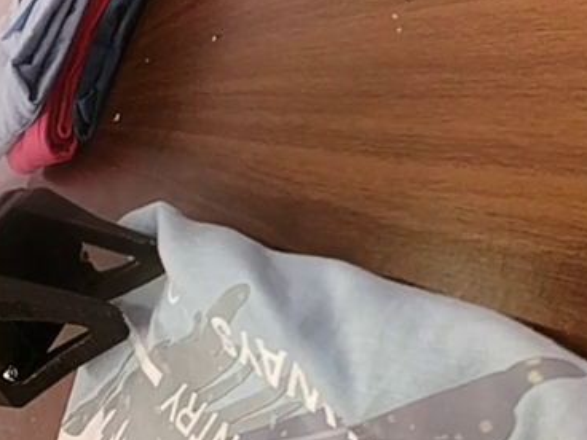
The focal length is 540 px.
In three-dimensional space, how far apart are pixel 522,7 and pixel 327,85 in mm?
75
Depth reading at pixel 504,308 in mm?
108
Which is closer: pixel 327,85, pixel 86,216?
pixel 327,85
